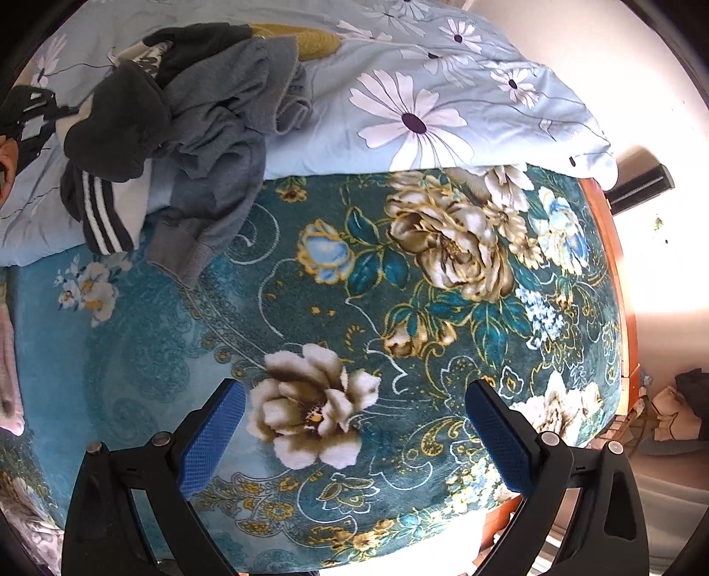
### Now find how far the light blue duvet at (420, 111) is from the surface at (416, 152). It may not be in the frame, in which case answer "can't see it".
82 mm

### Locate a teal flowered blanket and estimate the distance from the camera (mm). It may not be in the frame, in which case answer "can't see it".
(354, 288), 342 mm

### Estimate the camera's range to the surface at (541, 145).
375 mm

### Between the surface at (420, 356) and the surface at (528, 260), how much farther out is the latter?
59 mm

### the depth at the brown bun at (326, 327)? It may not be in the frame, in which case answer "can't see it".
can't see it

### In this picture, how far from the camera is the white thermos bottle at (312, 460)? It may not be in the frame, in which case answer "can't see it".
can't see it

